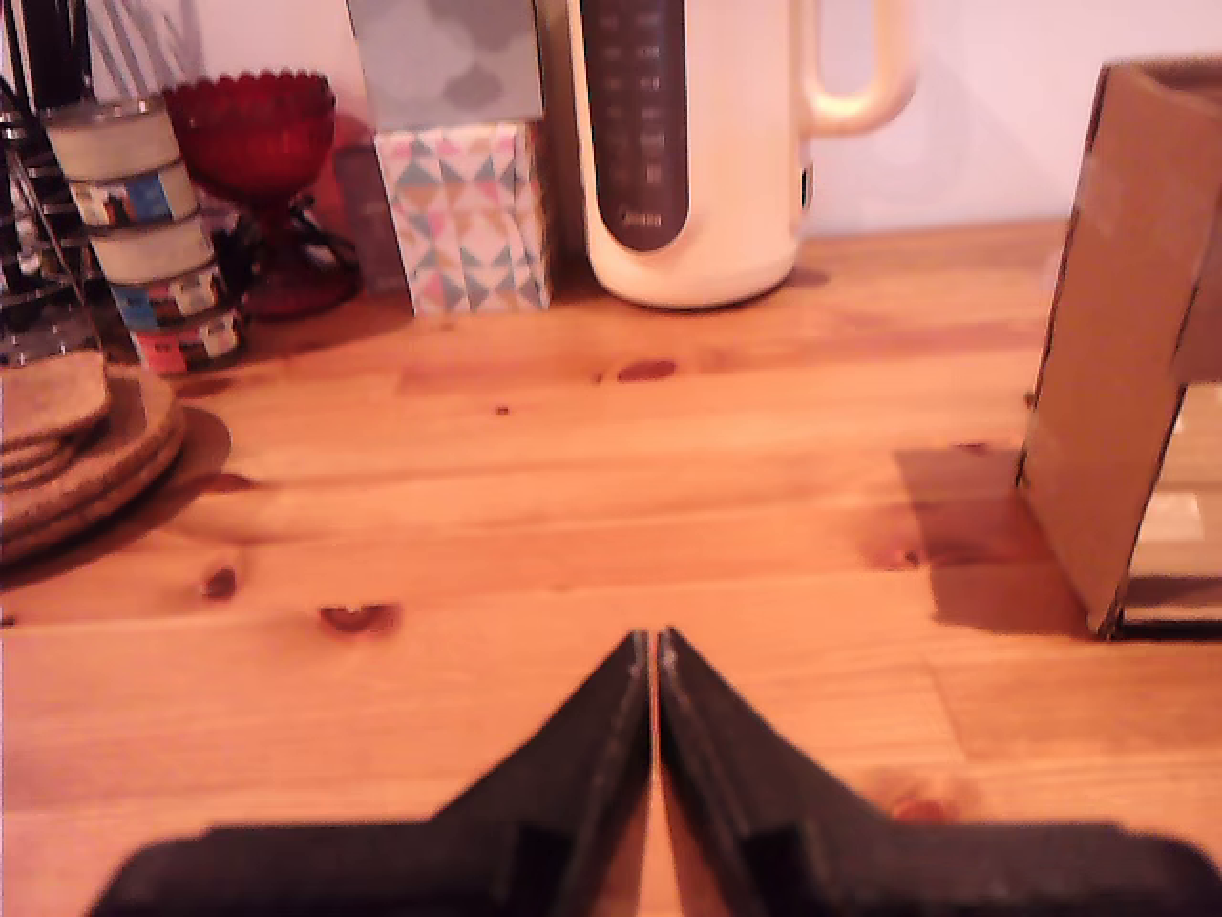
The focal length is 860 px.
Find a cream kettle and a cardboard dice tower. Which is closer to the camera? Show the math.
Cream kettle: pixel (697, 142), depth ~ 50.0 cm
Cardboard dice tower: pixel (1127, 352), depth ~ 27.1 cm
Depths: 27.1 < 50.0
Closer: cardboard dice tower
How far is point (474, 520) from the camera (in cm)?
39.1
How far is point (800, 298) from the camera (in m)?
0.57
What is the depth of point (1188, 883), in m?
0.05
